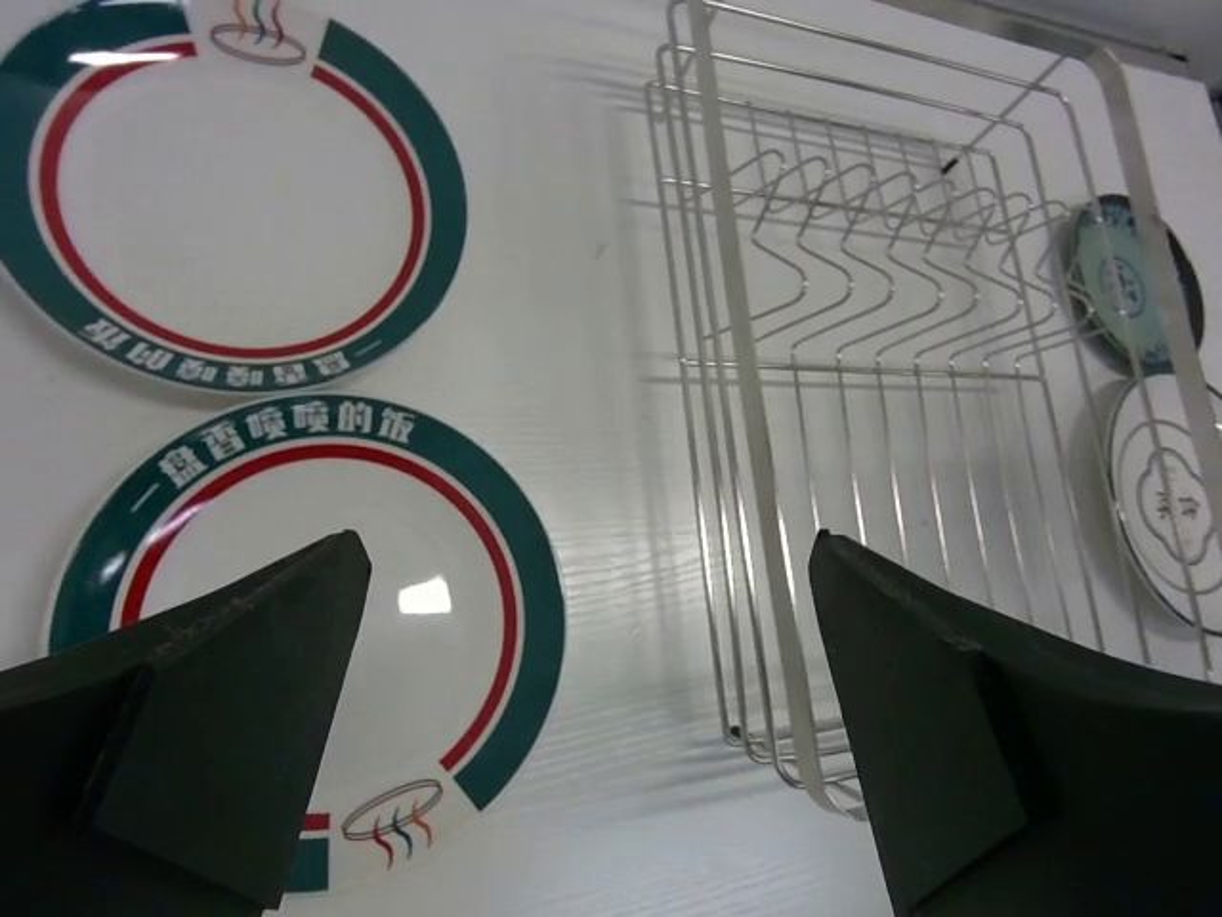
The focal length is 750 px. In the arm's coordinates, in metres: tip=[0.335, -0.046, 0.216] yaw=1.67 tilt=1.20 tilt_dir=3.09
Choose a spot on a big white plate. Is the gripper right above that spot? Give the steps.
Big white plate: at (461, 644)
Spot straight below the gripper: (433, 631)
Gap right in the picture ≈ 0.013 m
Gap up in the picture ≈ -0.005 m
Picture right, in the arm's axes = (cos(yaw), sin(yaw)) = (cos(1.67), sin(1.67)) = (-0.099, 0.995)
Picture up, in the arm's axes = (-sin(yaw), cos(yaw)) = (-0.995, -0.099)
Move = gap right · picture right + gap up · picture up = 0.013 · (-0.099, 0.995) + (-0.005) · (-0.995, -0.099) = (0.004, 0.013) m
Target = tip + move = (0.335, -0.046) + (0.004, 0.013) = (0.339, -0.033) m
Distance to move = √(0.004² + 0.013²) = 0.014 m
Lined up (within 0.02 m)? 0.014 < 0.02, so yes
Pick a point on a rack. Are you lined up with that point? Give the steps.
Rack: at (902, 390)
Spot straight below the gripper: (433, 631)
Gap right in the picture ≈ 0.284 m
Gap up in the picture ≈ 0.156 m
Picture right, in the arm's axes = (cos(yaw), sin(yaw)) = (cos(1.67), sin(1.67)) = (-0.099, 0.995)
Picture up, in the arm's axes = (-sin(yaw), cos(yaw)) = (-0.995, -0.099)
Move = gap right · picture right + gap up · picture up = 0.284 · (-0.099, 0.995) + 0.156 · (-0.995, -0.099) = (-0.183, 0.267) m
Target = tip + move = (0.335, -0.046) + (-0.183, 0.267) = (0.152, 0.221) m
Distance to move = √((-0.183)² + 0.267²) = 0.324 m
Lined up (within 0.02 m)? 0.324 ≥ 0.02, so no
